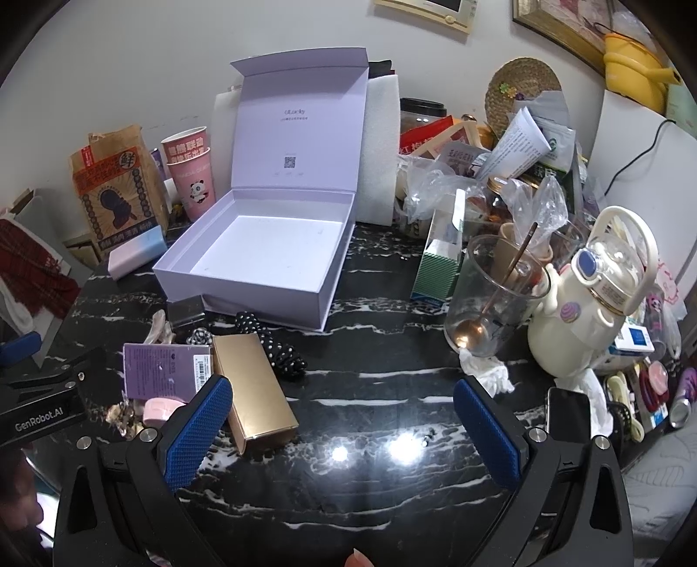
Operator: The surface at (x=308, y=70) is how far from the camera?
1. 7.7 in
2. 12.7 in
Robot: 2.
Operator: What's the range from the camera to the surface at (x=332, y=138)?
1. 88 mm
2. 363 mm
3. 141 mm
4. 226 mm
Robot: 2.
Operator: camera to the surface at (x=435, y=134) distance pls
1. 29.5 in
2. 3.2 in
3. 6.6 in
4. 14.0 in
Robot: 4.
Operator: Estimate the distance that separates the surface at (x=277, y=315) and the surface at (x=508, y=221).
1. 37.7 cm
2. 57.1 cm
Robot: 1.
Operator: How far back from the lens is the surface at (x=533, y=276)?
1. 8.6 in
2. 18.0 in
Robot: 1.
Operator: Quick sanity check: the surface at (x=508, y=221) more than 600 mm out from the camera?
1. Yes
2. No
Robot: 2.
